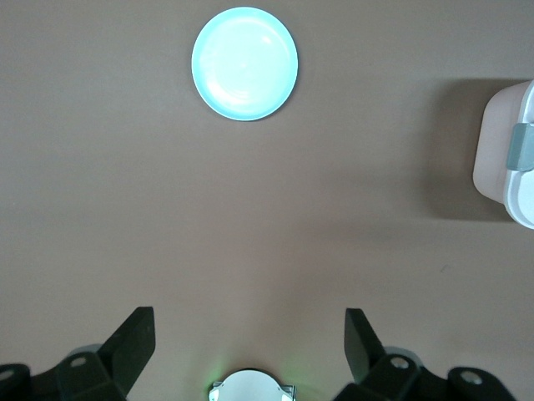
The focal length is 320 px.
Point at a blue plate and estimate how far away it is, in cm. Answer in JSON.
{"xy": [244, 60], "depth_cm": 56.9}
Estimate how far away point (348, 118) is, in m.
0.59
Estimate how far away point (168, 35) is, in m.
0.57
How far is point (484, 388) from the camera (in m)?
0.09
